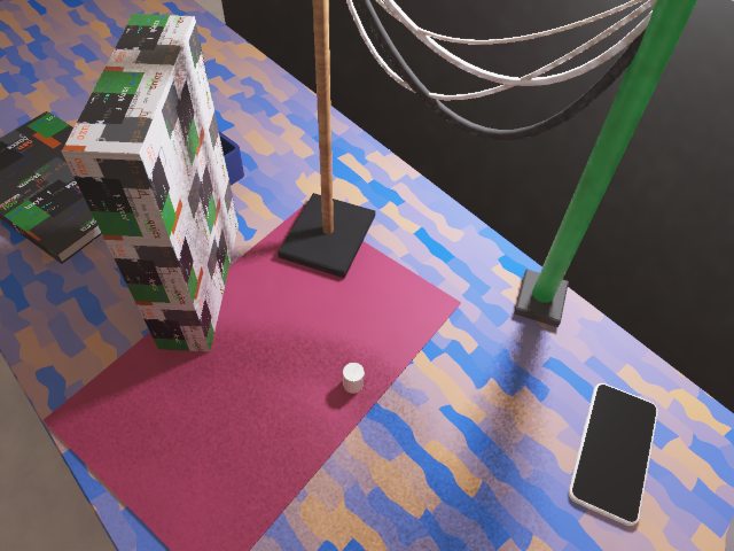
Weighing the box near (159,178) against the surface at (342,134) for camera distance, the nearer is the box near (159,178).
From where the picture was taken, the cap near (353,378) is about 0.642 meters away.
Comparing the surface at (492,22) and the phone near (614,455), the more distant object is the surface at (492,22).
